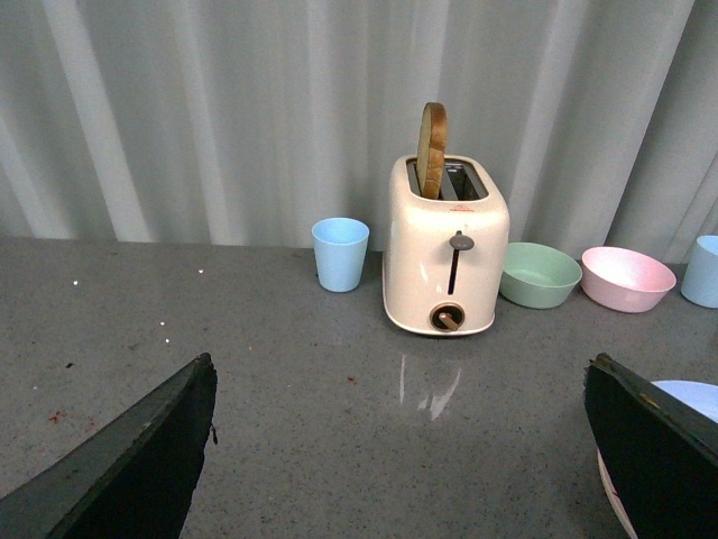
The distance from the camera to the point at (x=276, y=203) is 0.72 m.
From the viewpoint of this photo, the point at (x=412, y=451) is 0.41 m away.
The camera depth at the point at (x=129, y=62) is 0.60 m.
